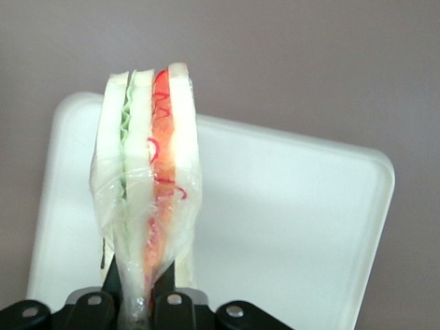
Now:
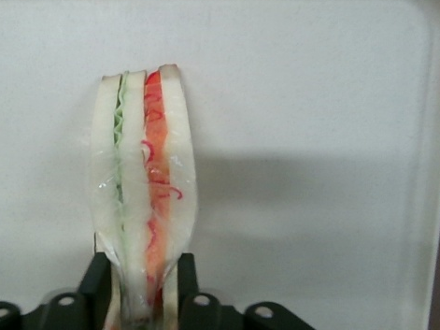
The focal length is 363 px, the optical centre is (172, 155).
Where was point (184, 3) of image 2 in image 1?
[262, 141]
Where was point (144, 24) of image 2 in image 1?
[239, 148]
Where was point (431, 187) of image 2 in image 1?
[368, 260]
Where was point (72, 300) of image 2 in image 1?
on the gripper
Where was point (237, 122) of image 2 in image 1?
[275, 208]
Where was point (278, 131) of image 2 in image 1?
[295, 216]
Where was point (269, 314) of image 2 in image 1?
on the gripper
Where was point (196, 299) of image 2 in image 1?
on the gripper
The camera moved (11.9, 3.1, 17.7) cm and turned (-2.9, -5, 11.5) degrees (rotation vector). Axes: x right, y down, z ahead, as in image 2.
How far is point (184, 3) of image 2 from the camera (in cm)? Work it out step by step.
Same point in image 1: (262, 141)
Lens distortion: small
Corrected for the turn = (262, 141) rotated by (2.9, 5, -11.5) degrees = (290, 101)
Shift in x = 290 − 184 = 106 px
Pixels from centre = 290 − 172 = 118 px
Depth = (focal length × move right − pixels from centre × move ahead) ÷ shift = (363 × 11.9 − 118 × 17.7) ÷ 106 = (4319.7 − 2088.6) ÷ 106 = 2231.1 ÷ 106 = 21.0 cm
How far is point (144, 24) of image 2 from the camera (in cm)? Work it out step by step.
Same point in image 1: (239, 148)
Lens distortion: small
Corrected for the turn = (239, 148) rotated by (2.9, 5, -11.5) degrees = (268, 113)
Shift in x = 268 − 144 = 124 px
Pixels from centre = 268 − 172 = 96 px
Depth = (focal length × move right − pixels from centre × move ahead) ÷ shift = (363 × 11.9 − 96 × 17.7) ÷ 124 = (4319.7 − 1699.2) ÷ 124 = 2620.5 ÷ 124 = 21.1 cm
